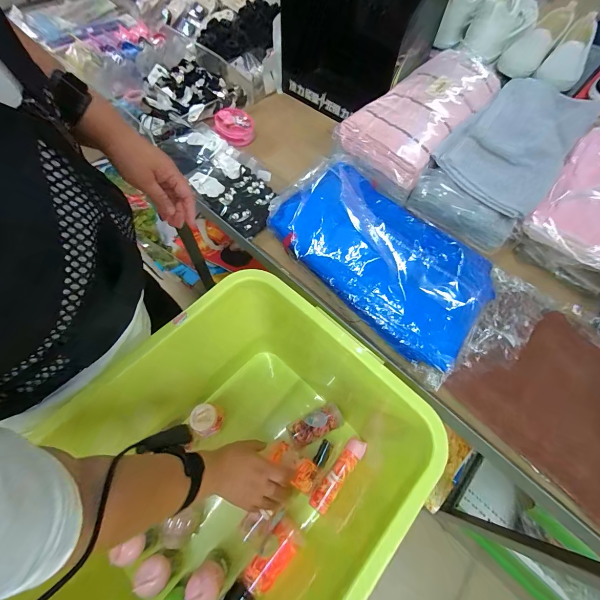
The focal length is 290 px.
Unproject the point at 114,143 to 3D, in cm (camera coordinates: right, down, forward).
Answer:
(-22.6, -19.1, 35.9)

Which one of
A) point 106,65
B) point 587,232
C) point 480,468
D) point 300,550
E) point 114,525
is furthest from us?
point 480,468

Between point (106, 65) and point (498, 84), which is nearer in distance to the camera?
point (498, 84)

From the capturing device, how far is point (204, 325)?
58.6cm

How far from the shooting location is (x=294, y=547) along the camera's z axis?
1.700 ft

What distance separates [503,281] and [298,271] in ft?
1.122

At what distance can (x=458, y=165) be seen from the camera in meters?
0.507

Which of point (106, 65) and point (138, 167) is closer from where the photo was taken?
point (138, 167)

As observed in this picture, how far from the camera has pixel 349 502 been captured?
54.4cm

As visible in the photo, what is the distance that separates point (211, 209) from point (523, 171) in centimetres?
54.8

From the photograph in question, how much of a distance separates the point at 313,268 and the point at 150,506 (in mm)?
367

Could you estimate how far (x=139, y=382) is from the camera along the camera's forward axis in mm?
509

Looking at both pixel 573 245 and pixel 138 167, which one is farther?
pixel 573 245

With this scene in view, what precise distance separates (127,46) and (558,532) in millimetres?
1476

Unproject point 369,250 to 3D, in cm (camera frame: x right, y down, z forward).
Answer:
(10.6, -7.6, 45.1)

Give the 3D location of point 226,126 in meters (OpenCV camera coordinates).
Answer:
(-0.161, -0.379, 0.644)

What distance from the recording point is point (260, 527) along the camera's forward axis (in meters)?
0.525

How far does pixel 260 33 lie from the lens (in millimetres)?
755

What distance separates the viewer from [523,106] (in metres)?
0.547

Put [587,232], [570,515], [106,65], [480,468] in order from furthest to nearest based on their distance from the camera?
1. [480,468]
2. [106,65]
3. [587,232]
4. [570,515]

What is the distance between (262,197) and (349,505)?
23.57 inches

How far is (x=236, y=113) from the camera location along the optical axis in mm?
663

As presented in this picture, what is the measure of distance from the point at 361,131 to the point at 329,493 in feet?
2.188
